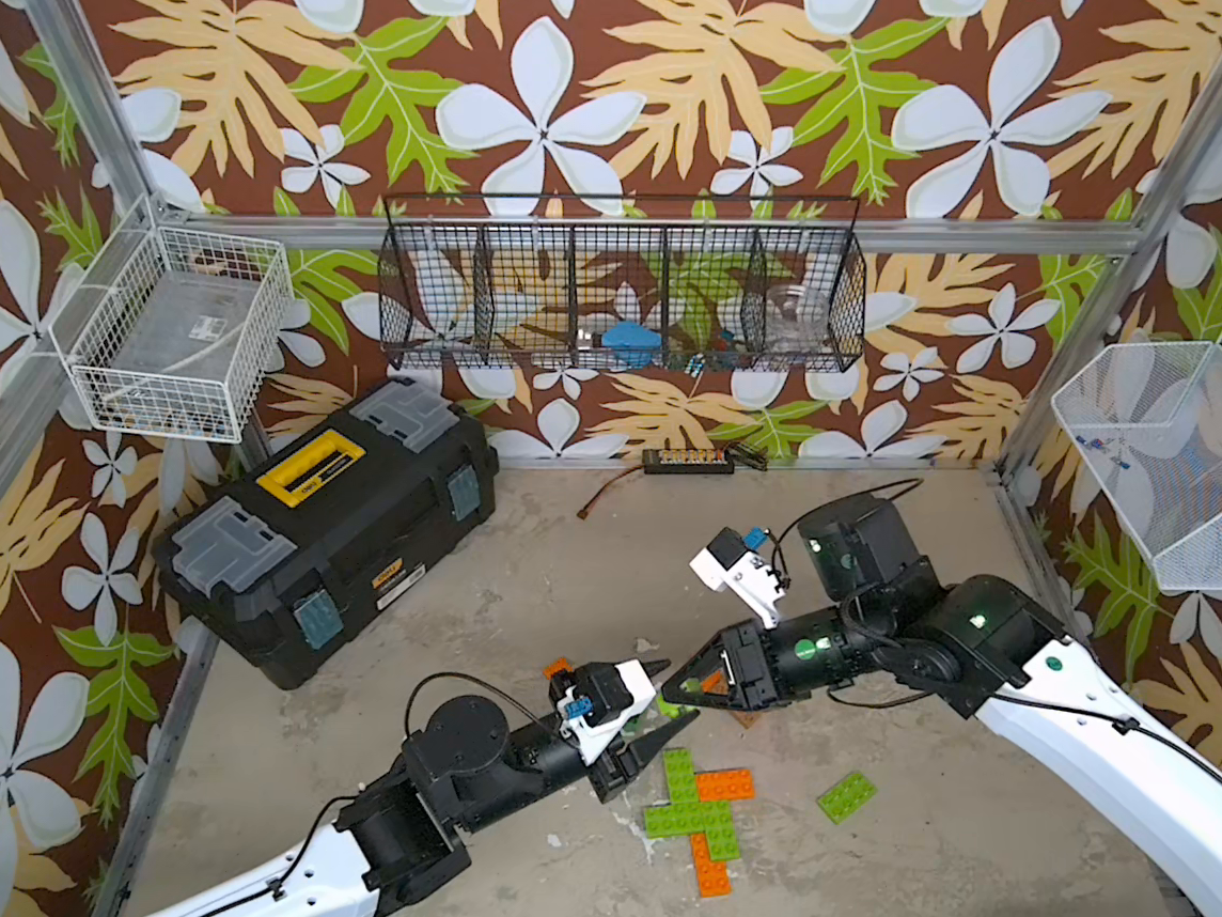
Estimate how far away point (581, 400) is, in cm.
118.1
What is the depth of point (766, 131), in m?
0.874
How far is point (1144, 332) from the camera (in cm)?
97.7
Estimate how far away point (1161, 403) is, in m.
0.944
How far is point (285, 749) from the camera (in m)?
0.938
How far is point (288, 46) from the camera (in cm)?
80.9
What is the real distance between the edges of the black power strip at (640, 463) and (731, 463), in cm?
14.2
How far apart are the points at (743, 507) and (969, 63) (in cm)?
59.9
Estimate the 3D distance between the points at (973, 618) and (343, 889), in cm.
44.6
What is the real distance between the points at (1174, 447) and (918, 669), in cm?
64.4
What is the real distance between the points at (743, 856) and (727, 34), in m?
0.864
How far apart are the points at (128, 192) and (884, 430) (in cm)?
105.9
